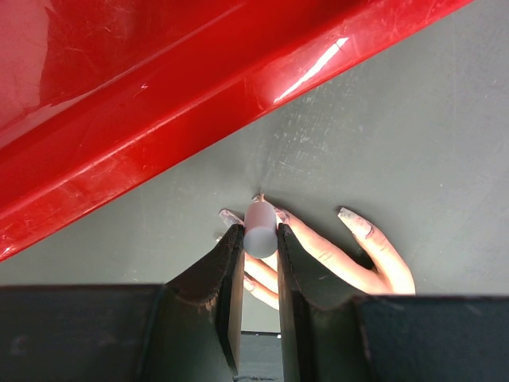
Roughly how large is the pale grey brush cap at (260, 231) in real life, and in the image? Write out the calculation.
Physical size ≈ 2.9 cm
Edge pixels: (260, 200), (260, 259)
Size in pixels = 259 − 200 = 59 px
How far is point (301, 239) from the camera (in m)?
0.192
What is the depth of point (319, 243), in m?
0.194
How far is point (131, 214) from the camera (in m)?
0.182
